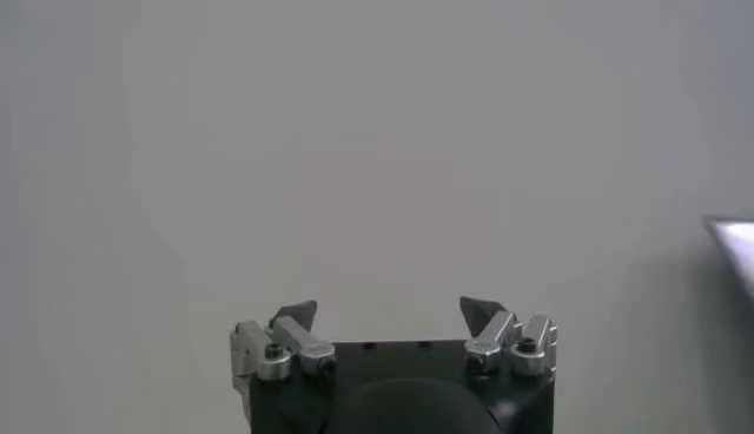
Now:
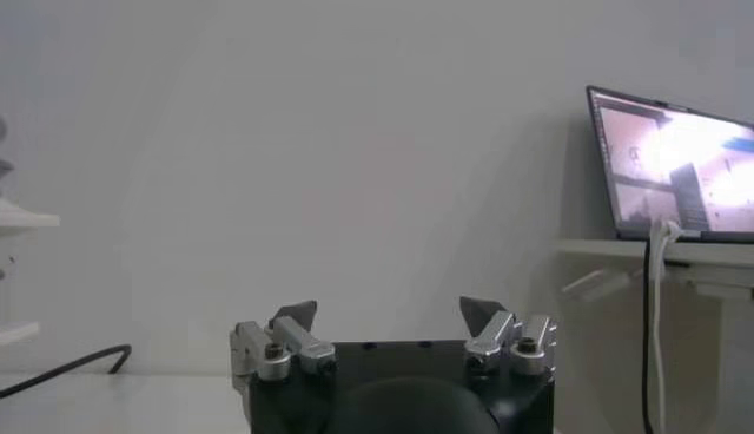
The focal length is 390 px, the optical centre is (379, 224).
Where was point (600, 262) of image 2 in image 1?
out of view
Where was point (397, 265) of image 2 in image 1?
out of view
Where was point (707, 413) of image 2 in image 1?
out of view
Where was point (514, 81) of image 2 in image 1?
[608, 220]
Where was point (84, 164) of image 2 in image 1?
[119, 376]
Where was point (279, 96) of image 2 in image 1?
[336, 272]
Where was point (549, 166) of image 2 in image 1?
[675, 320]
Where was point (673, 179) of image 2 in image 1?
out of view
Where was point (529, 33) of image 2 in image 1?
[615, 163]
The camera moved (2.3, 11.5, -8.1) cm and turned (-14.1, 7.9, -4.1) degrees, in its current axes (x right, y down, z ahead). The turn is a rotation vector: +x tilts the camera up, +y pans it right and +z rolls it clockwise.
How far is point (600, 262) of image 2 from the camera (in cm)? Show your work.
In image 1: out of view, so can't triangulate
Depth ≈ 57.2 cm
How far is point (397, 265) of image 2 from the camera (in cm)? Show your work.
In image 1: out of view, so can't triangulate
Depth ≈ 58.1 cm
